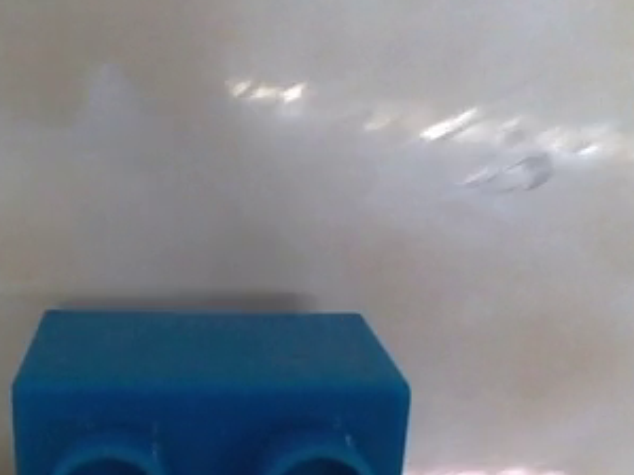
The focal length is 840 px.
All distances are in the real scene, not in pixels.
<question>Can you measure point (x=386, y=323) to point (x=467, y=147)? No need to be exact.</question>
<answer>approximately 0.02 m</answer>
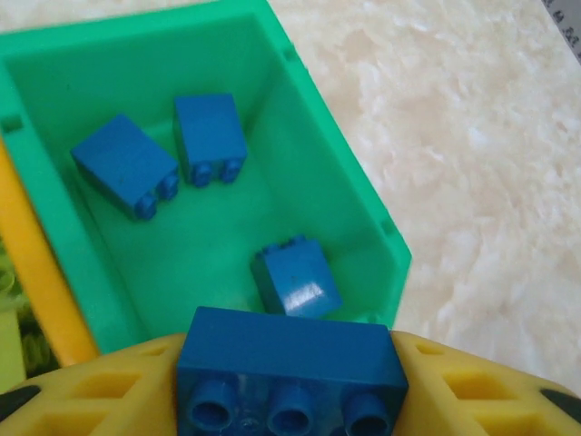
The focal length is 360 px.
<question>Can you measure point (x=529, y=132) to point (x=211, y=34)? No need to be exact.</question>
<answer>approximately 0.30 m</answer>
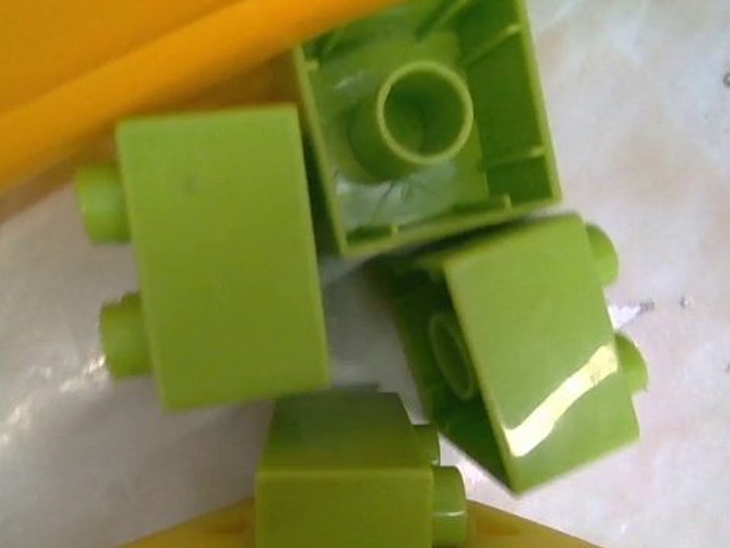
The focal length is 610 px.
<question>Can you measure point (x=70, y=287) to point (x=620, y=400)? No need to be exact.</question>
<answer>approximately 0.08 m</answer>
